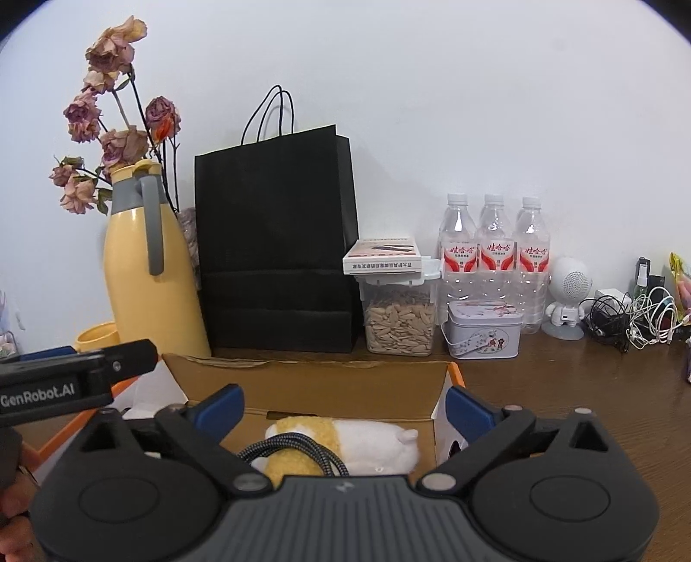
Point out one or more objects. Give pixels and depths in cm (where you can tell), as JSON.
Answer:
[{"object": "yellow-and-white plush toy", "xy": [358, 440], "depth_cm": 22.7}, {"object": "braided cable", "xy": [293, 440]}, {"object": "open cardboard box", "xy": [311, 389], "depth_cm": 31.6}, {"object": "small printed tin", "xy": [483, 330], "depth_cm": 41.1}, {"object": "brown wooden tabletop", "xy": [561, 389], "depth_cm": 32.6}]

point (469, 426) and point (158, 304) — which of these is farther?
point (158, 304)

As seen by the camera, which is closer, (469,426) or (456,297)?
(469,426)

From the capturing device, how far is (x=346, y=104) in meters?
0.47

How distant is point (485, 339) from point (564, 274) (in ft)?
0.62

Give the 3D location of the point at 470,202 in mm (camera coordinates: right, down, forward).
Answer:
(205, -180, 482)

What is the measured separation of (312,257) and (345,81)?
1.058 ft

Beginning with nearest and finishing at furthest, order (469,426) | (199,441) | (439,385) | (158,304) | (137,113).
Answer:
(199,441)
(469,426)
(439,385)
(158,304)
(137,113)

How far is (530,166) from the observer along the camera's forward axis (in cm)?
43.7

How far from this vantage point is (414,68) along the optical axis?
41.9 centimetres

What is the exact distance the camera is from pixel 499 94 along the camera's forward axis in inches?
15.96

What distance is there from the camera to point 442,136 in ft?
1.49

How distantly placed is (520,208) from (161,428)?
56.0 cm

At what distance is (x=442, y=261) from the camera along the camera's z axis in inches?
18.19

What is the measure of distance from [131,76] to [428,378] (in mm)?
527

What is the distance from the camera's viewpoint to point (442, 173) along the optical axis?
47.7 centimetres

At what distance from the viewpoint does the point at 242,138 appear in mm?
512

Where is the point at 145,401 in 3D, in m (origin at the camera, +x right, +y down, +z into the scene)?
(-0.219, 0.099, 0.292)
